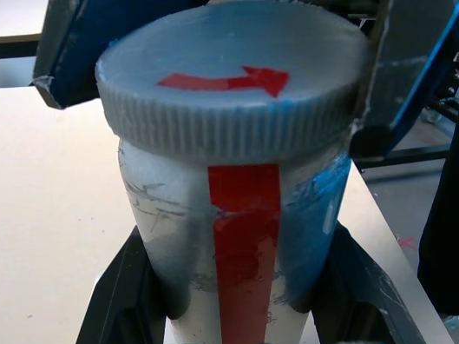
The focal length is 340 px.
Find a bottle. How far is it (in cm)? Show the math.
Position in the image: (226, 243)
Opposite edges: (119, 159), (342, 194)
Size in the image = √((342 − 119)² + (194 − 159)²) = 226 px
Actual size ≈ 4.8 cm
Distance from the camera = focal length × actual size / size in the image = 340 × 4.8 / 226 = 7.2 cm
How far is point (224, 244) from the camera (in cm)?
7.0
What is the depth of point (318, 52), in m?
0.06
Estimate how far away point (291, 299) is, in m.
0.09
